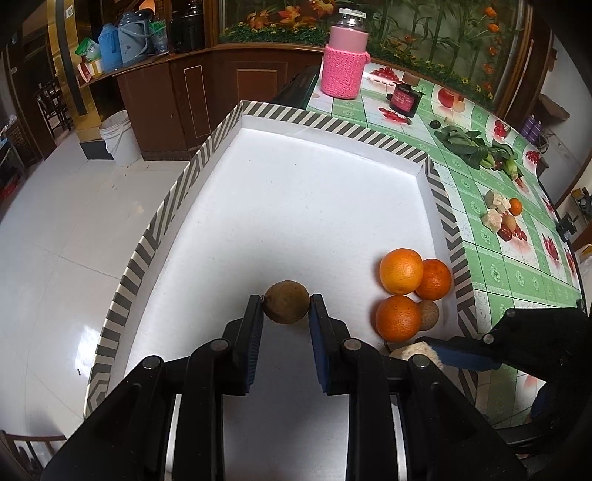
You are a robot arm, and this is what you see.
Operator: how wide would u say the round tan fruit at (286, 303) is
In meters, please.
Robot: 0.023
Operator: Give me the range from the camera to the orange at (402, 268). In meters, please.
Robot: 0.135
